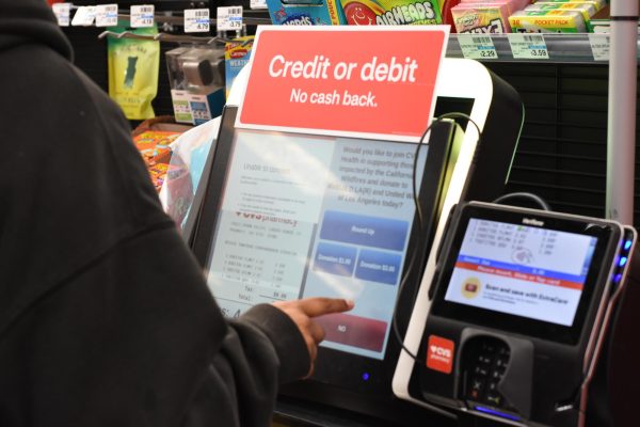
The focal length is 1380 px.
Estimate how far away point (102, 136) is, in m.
1.446
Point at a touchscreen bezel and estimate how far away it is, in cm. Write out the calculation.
Position in the image: (416, 244)
Endpoints: (211, 153), (408, 319)
Size in the image = √((408 - 211)² + (319 - 153)²) = 258 px
True size ≈ 35.2 cm
Depth = focal length · true size / size in the image = 1380 · 35.2 / 258 = 188.3 cm
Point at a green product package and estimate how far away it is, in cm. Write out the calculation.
Position in the image: (133, 72)
Endpoints: (131, 30), (136, 119)
Size in the image = √((136 - 131)² + (119 - 30)²) = 89 px
True size ≈ 21.9 cm
Depth = focal length · true size / size in the image = 1380 · 21.9 / 89 = 339.6 cm
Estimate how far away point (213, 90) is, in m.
2.978
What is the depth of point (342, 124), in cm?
197.8
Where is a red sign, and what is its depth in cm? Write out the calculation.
Position in the image: (344, 79)
Endpoints: (248, 85), (435, 75)
Size in the image = √((435 - 248)² + (85 - 75)²) = 187 px
True size ≈ 27.2 cm
Depth = focal length · true size / size in the image = 1380 · 27.2 / 187 = 200.7 cm
